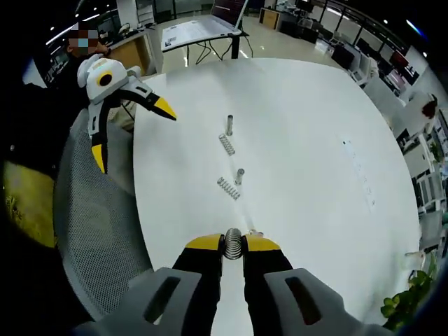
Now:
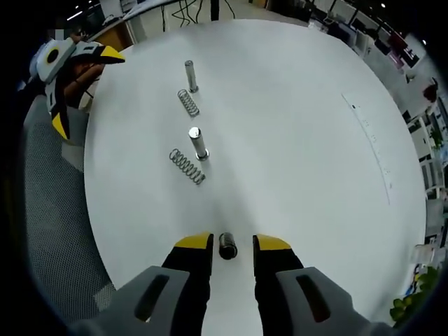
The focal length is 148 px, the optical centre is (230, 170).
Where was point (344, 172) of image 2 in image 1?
[329, 194]
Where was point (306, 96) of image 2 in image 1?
[307, 139]
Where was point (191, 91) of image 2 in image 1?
[227, 134]
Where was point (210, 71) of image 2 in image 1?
[239, 117]
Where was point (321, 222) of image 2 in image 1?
[311, 227]
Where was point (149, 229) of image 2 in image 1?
[199, 228]
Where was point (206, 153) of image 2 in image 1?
[240, 181]
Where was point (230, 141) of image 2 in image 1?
[255, 173]
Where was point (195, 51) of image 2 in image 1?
[226, 94]
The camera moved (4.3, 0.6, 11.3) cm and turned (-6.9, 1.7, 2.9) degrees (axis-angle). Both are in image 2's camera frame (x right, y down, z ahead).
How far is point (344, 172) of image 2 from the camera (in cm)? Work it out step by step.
Match in image 1: (329, 194)
Lens distortion: too large to triangulate
Depth by eye ≈ 19.4 cm
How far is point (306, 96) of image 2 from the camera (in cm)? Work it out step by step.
Match in image 1: (307, 139)
Lens distortion: too large to triangulate
Depth by eye ≈ 22.8 cm
